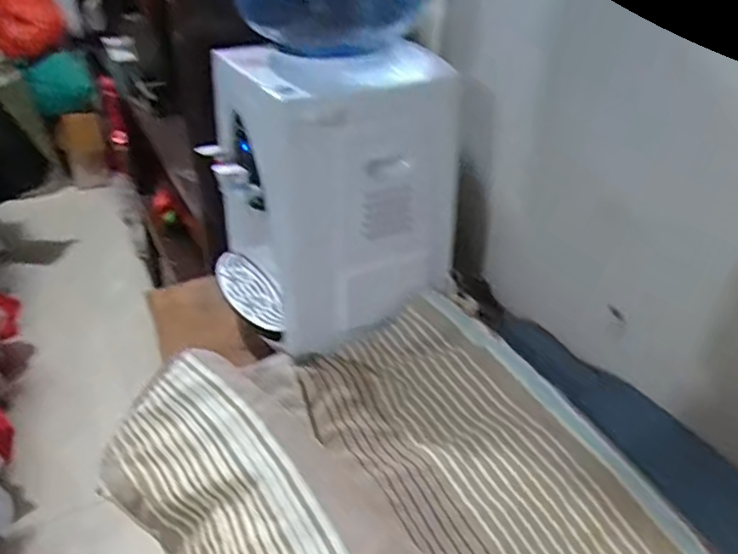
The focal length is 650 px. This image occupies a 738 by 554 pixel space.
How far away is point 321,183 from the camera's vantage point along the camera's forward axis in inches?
34.08

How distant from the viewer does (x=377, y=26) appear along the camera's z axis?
3.116ft

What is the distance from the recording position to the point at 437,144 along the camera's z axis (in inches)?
36.77

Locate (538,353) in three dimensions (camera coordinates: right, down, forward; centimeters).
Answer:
(27.5, 12.3, 106.0)

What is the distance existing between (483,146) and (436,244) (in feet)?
0.662

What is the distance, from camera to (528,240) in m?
1.088

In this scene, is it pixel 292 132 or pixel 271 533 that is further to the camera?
pixel 292 132

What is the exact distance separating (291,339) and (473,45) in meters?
0.555

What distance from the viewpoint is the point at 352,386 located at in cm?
94.0

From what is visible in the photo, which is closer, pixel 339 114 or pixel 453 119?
pixel 339 114

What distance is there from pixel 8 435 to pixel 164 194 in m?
0.790

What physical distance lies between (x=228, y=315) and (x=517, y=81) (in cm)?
67.4

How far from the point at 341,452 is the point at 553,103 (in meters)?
0.610

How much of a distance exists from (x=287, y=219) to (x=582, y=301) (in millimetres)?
495

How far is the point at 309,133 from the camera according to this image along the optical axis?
82.8 centimetres

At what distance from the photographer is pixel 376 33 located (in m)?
0.960

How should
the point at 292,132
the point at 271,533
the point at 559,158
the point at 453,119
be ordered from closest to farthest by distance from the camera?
the point at 271,533, the point at 292,132, the point at 453,119, the point at 559,158

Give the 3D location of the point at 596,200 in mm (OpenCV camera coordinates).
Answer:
(356, -119, 1023)

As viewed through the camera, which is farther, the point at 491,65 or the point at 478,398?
the point at 491,65

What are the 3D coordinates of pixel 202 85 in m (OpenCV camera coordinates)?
(-0.287, -0.331, 1.128)

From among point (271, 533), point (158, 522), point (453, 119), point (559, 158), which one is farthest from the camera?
point (559, 158)

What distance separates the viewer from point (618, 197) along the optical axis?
1006mm

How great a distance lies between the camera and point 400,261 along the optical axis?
99.4 cm
